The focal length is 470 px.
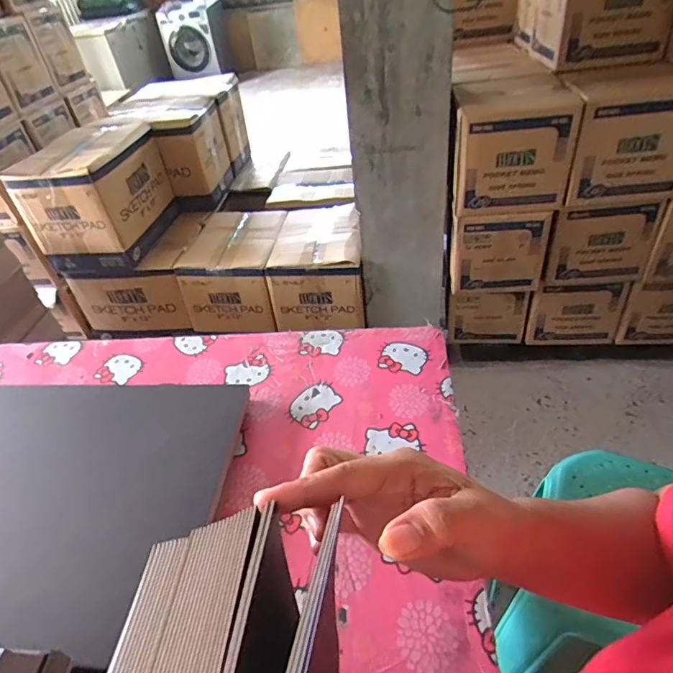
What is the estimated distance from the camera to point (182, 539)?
204 millimetres

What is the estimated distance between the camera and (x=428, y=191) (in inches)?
57.60

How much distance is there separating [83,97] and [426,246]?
5.563 ft

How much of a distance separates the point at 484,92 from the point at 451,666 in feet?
4.990

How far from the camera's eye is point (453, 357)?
1934 mm

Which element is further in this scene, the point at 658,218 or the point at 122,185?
the point at 122,185

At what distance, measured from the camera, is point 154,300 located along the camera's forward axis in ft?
5.963

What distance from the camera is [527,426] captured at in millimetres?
1675

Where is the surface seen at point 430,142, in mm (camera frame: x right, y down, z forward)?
(265, -550, 1333)

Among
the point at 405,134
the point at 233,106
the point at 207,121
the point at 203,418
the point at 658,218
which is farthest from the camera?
the point at 233,106

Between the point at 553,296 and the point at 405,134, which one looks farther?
the point at 553,296

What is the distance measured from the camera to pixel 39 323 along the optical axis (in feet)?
5.851

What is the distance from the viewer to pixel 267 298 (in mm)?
1719

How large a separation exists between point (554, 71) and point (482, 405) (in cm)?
109.7

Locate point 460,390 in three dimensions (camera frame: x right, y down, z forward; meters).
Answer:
(0.474, 0.205, 1.803)

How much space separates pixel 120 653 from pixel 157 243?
6.206 ft

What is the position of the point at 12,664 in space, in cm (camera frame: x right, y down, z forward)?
(-25.0, 25.2, 36.3)

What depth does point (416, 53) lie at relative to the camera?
1.177 meters

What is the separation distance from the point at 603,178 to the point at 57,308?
2.066m

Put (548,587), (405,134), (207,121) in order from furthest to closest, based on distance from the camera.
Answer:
(207,121) > (405,134) > (548,587)

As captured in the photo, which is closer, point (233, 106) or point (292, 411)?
point (292, 411)

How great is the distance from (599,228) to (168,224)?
1588 millimetres

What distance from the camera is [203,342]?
88.8 centimetres
